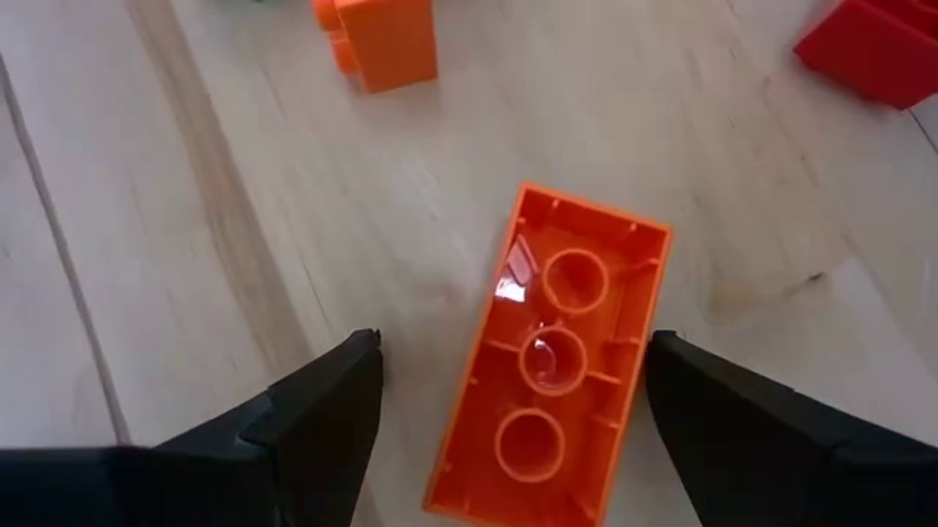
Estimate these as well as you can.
<question>From the wrist camera, does the red brick at (875,47) show up left or right of the gripper? Reply in plain English.</question>
<answer>In this image, the red brick at (875,47) sits on the gripper's right.</answer>
<question>How far is the red brick at (875,47) in front of your fingers, counting only the gripper's forward direction? Reply in plain English.</question>
<answer>Counting only the direction the gripper points, the red brick at (875,47) is ahead of the jaw tips by 2.3 centimeters.</answer>
<question>Could you tell me how far to the left or right the orange brick at (550,359) is from the fingers? Reply in plain English.</question>
<answer>For the fingers to line up with the orange brick at (550,359), the hand should shift 0.5 centimeters right.</answer>
